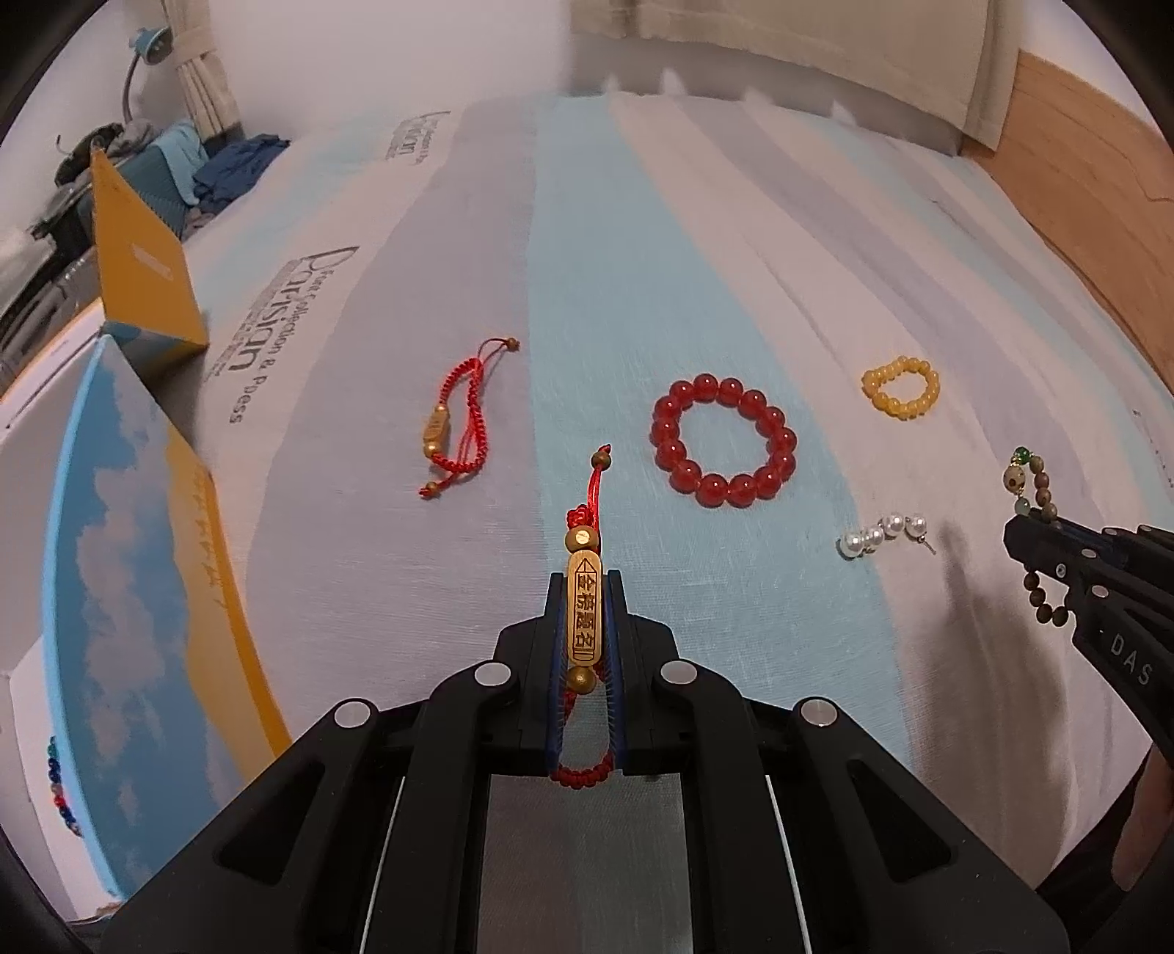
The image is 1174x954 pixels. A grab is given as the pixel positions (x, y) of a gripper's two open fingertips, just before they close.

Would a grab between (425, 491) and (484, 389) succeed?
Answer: No

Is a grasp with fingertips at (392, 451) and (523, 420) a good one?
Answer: Yes

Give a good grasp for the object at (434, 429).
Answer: [[388, 438], [531, 424]]

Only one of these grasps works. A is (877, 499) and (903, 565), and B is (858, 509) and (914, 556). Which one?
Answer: A

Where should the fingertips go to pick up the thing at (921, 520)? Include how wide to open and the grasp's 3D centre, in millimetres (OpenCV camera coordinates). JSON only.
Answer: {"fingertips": [[870, 482], [903, 593]], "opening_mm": 60, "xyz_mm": [144, 25, 178]}

